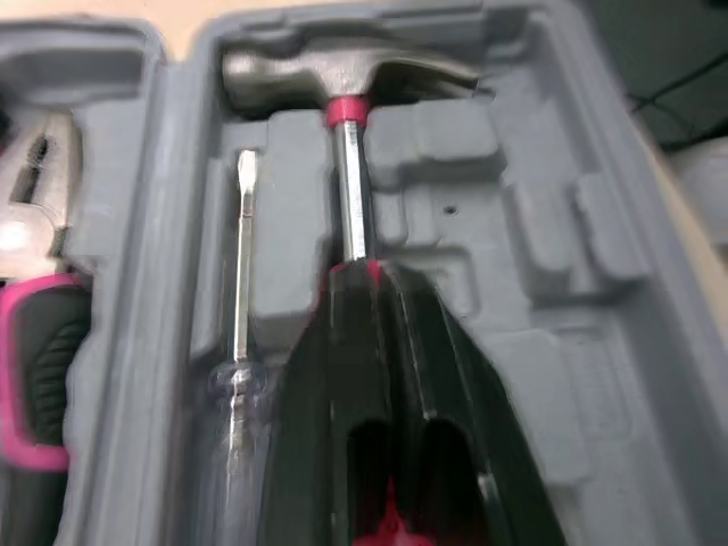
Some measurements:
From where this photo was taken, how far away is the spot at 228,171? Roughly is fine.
12 cm
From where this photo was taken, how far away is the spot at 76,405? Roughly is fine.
9 cm
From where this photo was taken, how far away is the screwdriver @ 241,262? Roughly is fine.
11 cm
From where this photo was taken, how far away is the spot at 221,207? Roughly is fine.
11 cm
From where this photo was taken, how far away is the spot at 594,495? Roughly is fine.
9 cm
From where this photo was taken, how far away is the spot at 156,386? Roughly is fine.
9 cm
